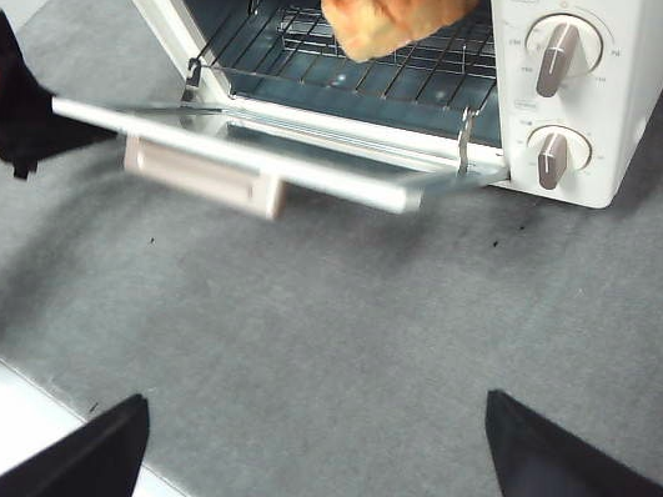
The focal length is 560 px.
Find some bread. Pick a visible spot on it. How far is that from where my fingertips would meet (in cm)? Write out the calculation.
Where the fingertips would meet: at (320, 410), depth ~ 12.3 cm
Bread: at (400, 8), depth ~ 31.3 cm
Ahead = object depth - fingertip depth = 31.3 - 12.3 = 19.0 cm
Right of the fingertips ~ 4.6 cm
Down from the fingertips ~ -17.8 cm
Distance = sqrt(ahead**2 + right**2 + down**2) = sqrt(19.0**2 + 4.6**2 + (-17.8)**2) = 26.4 cm
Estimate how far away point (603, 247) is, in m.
0.380
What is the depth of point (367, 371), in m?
0.389
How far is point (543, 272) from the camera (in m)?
0.385
